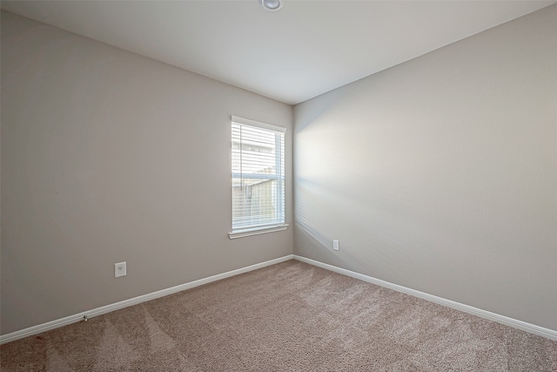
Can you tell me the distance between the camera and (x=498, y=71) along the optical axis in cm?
202

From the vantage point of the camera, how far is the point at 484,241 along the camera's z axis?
6.86 feet

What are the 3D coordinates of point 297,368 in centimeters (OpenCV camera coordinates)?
(11, 111, 152)

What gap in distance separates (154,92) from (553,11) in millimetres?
3304

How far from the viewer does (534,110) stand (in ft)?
6.12

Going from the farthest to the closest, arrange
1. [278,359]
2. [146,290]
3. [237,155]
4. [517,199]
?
[237,155]
[146,290]
[517,199]
[278,359]

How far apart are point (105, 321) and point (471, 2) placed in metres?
3.71

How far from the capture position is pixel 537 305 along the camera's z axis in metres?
1.85

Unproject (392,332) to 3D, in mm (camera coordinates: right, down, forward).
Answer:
(864, 1104, 1887)

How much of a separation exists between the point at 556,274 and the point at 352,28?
2390 mm

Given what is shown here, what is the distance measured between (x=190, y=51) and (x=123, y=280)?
2.23 m

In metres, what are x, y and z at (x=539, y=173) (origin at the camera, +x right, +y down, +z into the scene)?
(1.92, -0.09, 1.84)

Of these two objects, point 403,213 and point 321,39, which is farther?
point 403,213

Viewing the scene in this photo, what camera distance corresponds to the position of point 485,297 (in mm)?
2078

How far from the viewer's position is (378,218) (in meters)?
2.80

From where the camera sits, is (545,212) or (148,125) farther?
(148,125)

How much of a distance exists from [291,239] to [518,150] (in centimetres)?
273

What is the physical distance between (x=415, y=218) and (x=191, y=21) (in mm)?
2664

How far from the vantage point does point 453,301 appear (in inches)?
88.5

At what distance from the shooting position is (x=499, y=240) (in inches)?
79.5

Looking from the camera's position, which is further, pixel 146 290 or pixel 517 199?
pixel 146 290

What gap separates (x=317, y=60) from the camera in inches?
100.0

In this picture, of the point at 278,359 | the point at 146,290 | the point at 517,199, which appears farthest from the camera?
the point at 146,290
